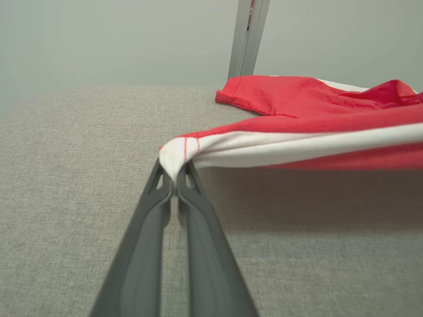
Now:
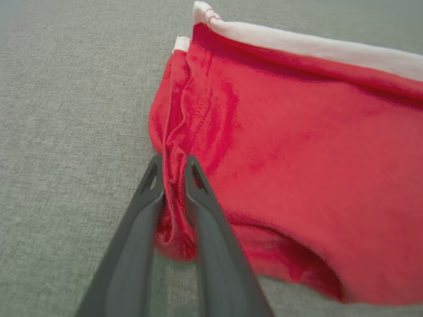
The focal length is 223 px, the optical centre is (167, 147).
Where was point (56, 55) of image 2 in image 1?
[85, 148]
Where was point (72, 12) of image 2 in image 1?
[91, 110]
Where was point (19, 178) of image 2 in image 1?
[69, 250]
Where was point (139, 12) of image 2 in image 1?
[143, 109]
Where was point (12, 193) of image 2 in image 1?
[65, 263]
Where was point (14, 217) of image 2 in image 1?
[69, 282]
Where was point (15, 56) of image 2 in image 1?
[51, 149]
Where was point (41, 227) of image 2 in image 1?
[91, 289]
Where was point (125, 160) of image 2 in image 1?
hidden
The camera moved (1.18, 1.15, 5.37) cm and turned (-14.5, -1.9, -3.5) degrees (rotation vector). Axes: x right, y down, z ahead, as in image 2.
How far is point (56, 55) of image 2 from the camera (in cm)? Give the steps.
Same point in image 1: (85, 148)
Lens distortion: small
Corrected for the turn = (85, 148) rotated by (14.5, 1.9, 3.5) degrees = (93, 86)
Shift in x = 93 − 56 = 37 px
Pixels from centre = 93 − 167 = -74 px
Depth = (focal length × move right − pixels from centre × move ahead) ÷ shift = (223 × 1.18 − (-74) × 5.37) ÷ 37 = (263.14 − (-397.38)) ÷ 37 = 660.52 ÷ 37 = 17.9 cm
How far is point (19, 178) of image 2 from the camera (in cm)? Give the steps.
Same point in image 1: (69, 250)
Lens distortion: small
Corrected for the turn = (69, 250) rotated by (14.5, 1.9, 3.5) degrees = (81, 181)
Shift in x = 81 − 19 = 62 px
Pixels from centre = 81 − 167 = -86 px
Depth = (focal length × move right − pixels from centre × move ahead) ÷ shift = (223 × 1.18 − (-86) × 5.37) ÷ 62 = (263.14 − (-461.82)) ÷ 62 = 724.96 ÷ 62 = 11.7 cm
